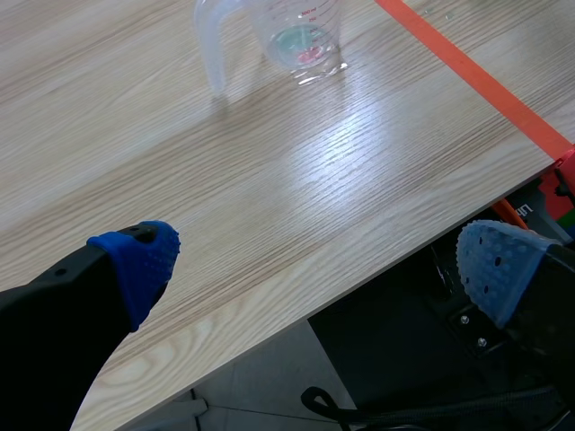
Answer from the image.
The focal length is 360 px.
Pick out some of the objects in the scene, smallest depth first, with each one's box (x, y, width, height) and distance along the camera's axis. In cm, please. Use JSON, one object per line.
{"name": "orange tape strip", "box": [375, 0, 197, 160], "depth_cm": 27.6}
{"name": "clear plastic measuring cup", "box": [194, 0, 148, 93], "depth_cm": 29.7}

